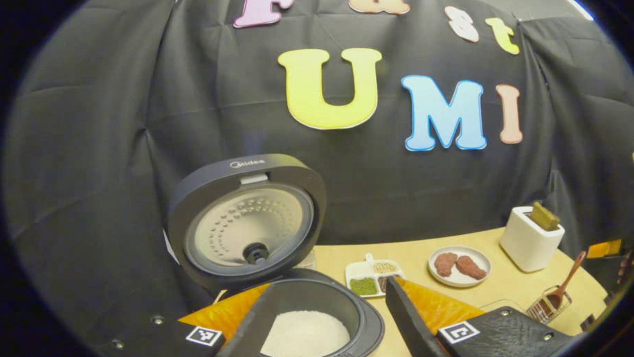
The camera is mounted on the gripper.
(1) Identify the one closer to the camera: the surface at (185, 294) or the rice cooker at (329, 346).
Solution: The rice cooker at (329, 346)
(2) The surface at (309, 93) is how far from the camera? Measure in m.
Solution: 0.720 metres
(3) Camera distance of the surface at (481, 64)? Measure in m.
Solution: 0.642 metres
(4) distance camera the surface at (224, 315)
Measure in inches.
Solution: 3.6 inches
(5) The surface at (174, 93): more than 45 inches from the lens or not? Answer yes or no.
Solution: No
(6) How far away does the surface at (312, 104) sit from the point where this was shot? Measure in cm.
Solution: 72.8 centimetres
